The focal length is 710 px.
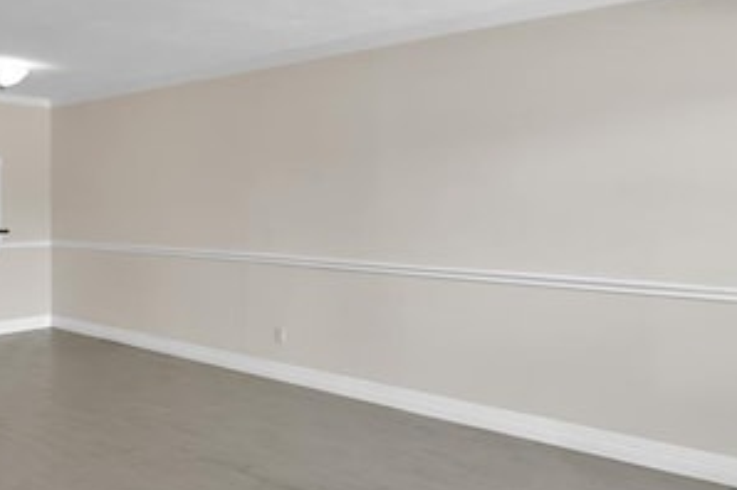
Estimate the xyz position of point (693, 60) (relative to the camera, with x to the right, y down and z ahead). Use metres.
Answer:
(1.60, -0.95, 3.86)

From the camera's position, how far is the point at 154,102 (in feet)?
20.8

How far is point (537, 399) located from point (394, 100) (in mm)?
2105

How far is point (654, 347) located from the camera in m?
4.06

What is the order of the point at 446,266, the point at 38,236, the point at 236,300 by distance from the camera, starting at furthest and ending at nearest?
the point at 38,236 → the point at 236,300 → the point at 446,266

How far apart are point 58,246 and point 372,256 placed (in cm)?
406

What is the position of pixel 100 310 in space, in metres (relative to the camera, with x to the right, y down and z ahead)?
(-2.74, 0.67, 6.90)

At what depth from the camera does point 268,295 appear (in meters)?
5.63

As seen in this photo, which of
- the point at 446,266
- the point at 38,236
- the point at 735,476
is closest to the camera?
the point at 735,476

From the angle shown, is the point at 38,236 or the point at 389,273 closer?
the point at 389,273

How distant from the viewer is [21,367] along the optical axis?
18.2 ft

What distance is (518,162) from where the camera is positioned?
14.5ft

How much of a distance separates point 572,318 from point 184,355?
341cm

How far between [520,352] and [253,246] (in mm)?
2293

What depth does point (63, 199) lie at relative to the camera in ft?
23.7

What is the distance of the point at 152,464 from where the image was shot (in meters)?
3.69

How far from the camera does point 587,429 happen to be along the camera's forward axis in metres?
4.26

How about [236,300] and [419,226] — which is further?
[236,300]

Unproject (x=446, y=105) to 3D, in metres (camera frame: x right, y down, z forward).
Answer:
(0.47, -0.91, 4.68)

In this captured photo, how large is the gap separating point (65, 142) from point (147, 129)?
1.38 meters

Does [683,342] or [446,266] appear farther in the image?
[446,266]

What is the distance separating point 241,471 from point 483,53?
2.86 meters

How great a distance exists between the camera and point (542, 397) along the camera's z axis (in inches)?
173
